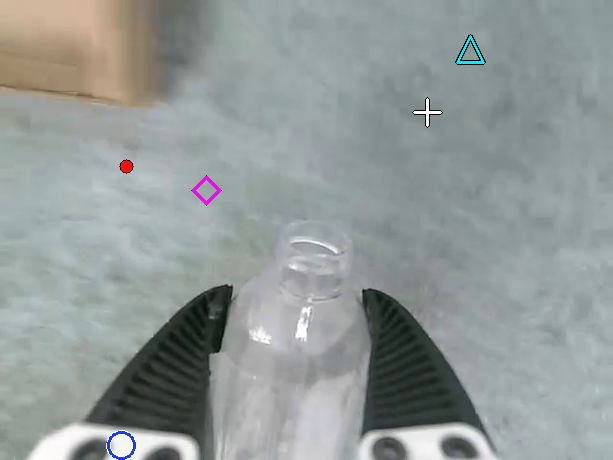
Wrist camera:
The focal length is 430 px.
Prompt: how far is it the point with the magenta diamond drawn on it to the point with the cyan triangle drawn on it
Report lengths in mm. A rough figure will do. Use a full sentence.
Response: The real-world distance between the point with the magenta diamond drawn on it and the point with the cyan triangle drawn on it is approximately 137 mm.

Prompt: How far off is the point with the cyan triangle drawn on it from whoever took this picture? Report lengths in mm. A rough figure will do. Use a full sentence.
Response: The z-distance from the camera to the point with the cyan triangle drawn on it is 195 mm.

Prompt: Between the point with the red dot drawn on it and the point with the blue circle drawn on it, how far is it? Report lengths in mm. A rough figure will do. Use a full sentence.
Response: A string stretched from the point with the blue circle drawn on it to the point with the red dot drawn on it would measure 155 mm.

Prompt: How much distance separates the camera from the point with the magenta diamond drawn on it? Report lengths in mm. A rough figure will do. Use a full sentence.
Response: The point with the magenta diamond drawn on it has a depth from the camera of 207 mm.

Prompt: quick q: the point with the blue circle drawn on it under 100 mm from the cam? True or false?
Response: true

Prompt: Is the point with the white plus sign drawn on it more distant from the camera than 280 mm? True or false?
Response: false

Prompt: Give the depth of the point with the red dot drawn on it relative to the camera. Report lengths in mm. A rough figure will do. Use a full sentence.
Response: The range from the camera to the point with the red dot drawn on it is 202 mm.

